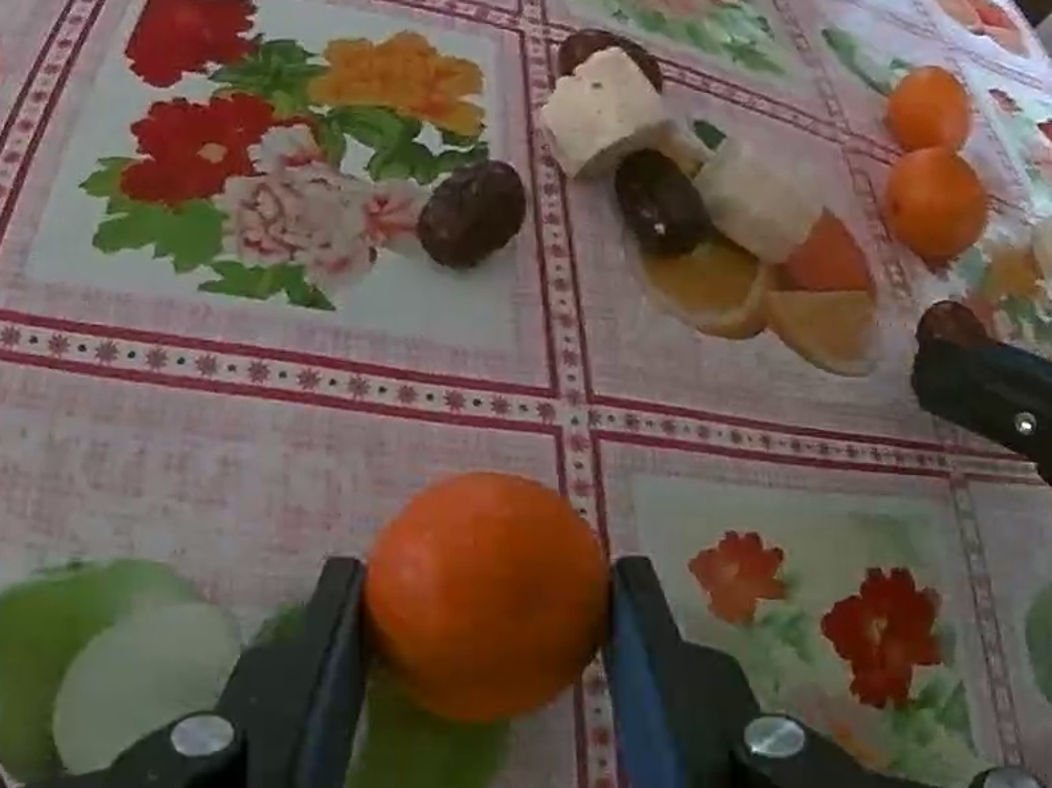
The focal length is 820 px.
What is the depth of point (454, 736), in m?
0.123
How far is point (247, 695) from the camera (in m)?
0.083
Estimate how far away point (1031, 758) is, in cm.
16.0
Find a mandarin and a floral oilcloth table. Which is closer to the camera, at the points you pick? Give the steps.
Mandarin: pixel (486, 594), depth: about 10.1 cm
Floral oilcloth table: pixel (258, 413), depth: about 13.8 cm
Comparison: 10.1 < 13.8
Closer: mandarin
